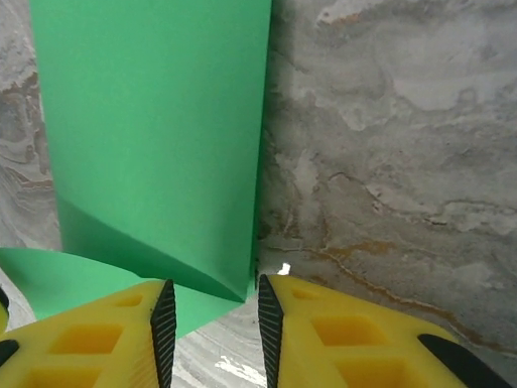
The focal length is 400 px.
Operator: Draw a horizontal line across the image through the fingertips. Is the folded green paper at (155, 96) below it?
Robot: no
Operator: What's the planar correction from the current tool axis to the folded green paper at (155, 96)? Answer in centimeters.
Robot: left by 1.7, up by 3.8
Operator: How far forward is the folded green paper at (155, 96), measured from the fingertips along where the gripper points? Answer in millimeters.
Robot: 36
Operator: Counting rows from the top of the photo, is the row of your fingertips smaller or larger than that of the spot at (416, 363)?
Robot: smaller
